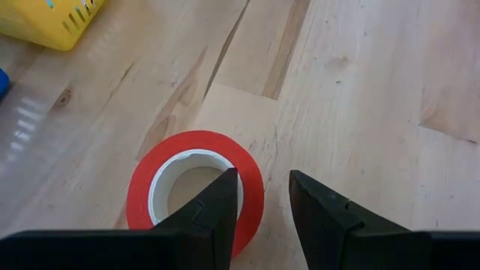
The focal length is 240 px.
Where does the yellow tray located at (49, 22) sit relative to the end effector, in its frame, along all three axes? Round it. Write numbers in words.
Twelve centimetres left; seven centimetres up; six centimetres forward
Can you tell me the distance from the gripper's fingers to the red tape roll? Round it. Write numbers in words.
Three centimetres
